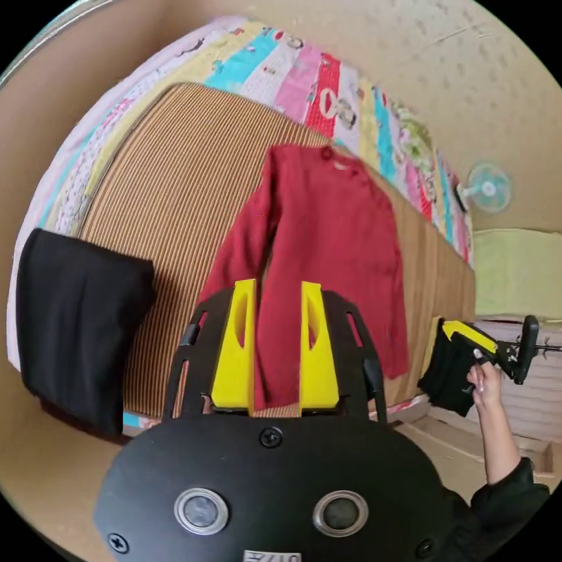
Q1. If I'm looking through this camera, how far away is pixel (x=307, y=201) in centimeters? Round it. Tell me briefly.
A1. Roughly 43 centimeters.

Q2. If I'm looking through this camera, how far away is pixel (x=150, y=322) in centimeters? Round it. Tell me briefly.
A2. Roughly 32 centimeters.

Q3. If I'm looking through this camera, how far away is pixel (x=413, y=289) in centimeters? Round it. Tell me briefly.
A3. Roughly 64 centimeters.

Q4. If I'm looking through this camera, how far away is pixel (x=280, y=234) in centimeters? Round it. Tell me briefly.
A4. Roughly 40 centimeters.

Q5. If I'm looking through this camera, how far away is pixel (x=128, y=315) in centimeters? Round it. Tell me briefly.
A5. Roughly 25 centimeters.

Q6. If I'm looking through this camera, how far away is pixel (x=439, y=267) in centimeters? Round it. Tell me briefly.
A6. Roughly 75 centimeters.

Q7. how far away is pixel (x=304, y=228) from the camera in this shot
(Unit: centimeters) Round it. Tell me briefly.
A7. 42 centimeters, roughly.

